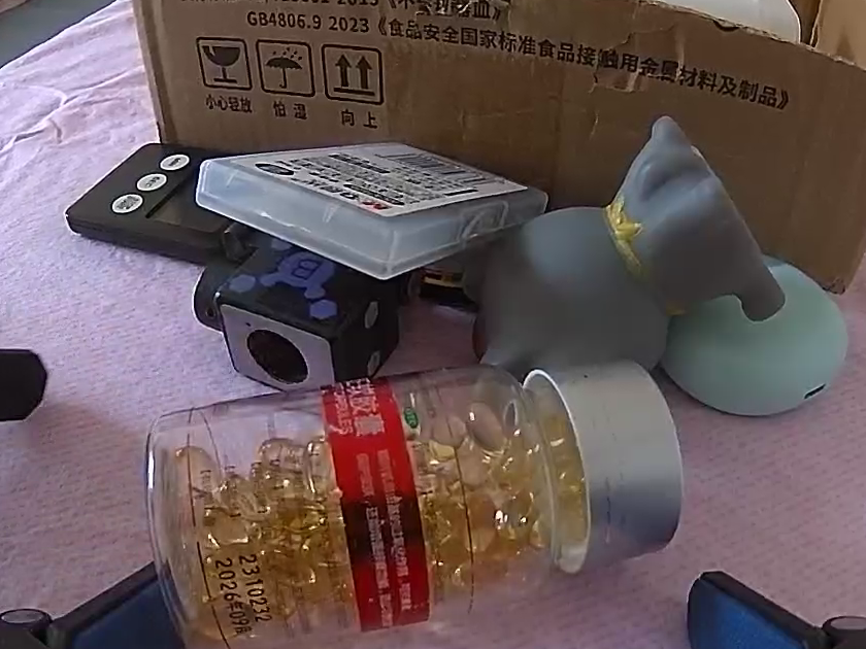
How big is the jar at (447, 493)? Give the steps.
Real span ≈ 9.1 cm
Edge pixels: (151, 536), (679, 461)
Apparent span = √((679 - 151)² + (536 - 461)²) = 533 px
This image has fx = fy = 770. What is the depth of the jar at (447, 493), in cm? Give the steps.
Distance = focal length × real span / apparent span = 770 × 9.1 / 533 = 13.1 cm
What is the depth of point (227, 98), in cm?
24.3
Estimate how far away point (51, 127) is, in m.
0.296
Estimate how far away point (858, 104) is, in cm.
17.3
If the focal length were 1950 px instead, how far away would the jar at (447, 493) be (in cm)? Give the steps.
Distance = focal length × real span / apparent span = 1950 × 9.1 / 533 = 33.3 cm
